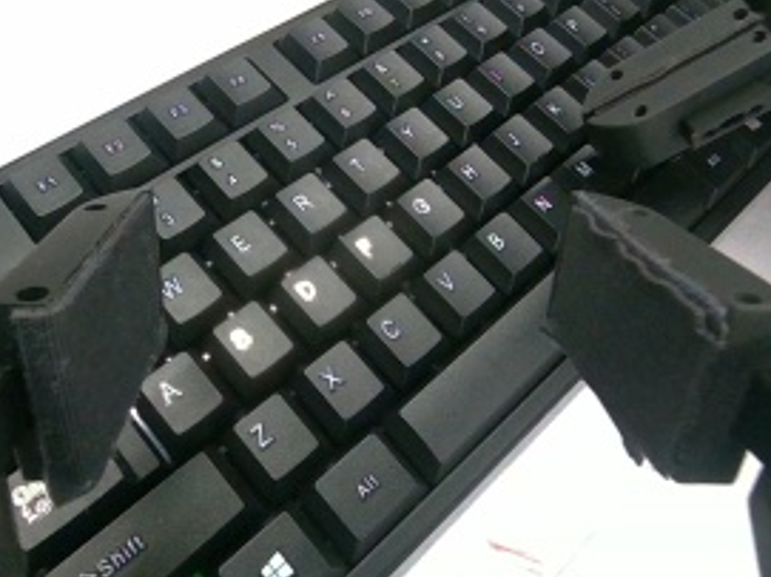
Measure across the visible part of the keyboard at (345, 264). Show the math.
Actual size ≈ 13.1 cm
Edge pixels: (233, 48), (466, 495)
Size in pixels = √((466 − 233)² + (495 − 48)²) = 504 px
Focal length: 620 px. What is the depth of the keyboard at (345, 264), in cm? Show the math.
Depth = focal length × actual size / size in pixels = 620 × 13.1 / 504 = 16.1 cm
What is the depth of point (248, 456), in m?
0.12
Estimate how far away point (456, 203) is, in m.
0.16
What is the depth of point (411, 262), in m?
0.15
